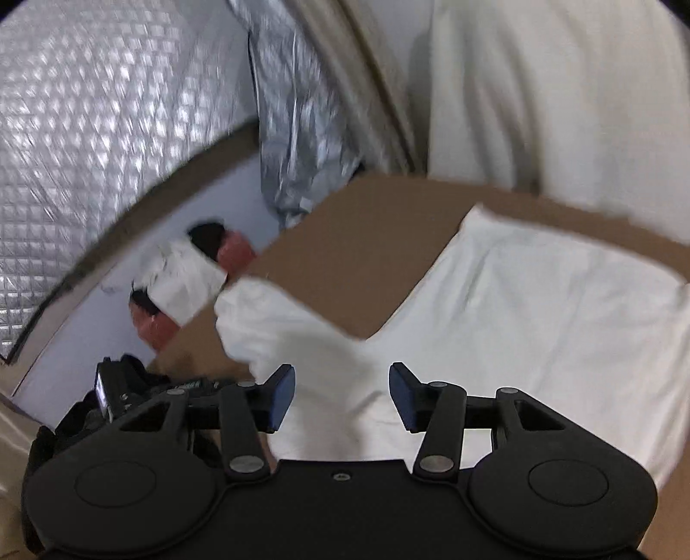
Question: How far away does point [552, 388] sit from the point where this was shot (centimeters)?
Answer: about 31.5 centimeters

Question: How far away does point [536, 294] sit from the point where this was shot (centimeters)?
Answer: about 40.8 centimeters

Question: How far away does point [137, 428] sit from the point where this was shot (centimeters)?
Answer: about 7.1 centimeters

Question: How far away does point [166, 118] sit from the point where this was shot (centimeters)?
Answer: about 73.9 centimeters

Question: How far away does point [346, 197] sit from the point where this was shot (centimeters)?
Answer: about 85.0 centimeters

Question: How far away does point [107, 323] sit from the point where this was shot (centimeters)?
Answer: about 92.3 centimeters

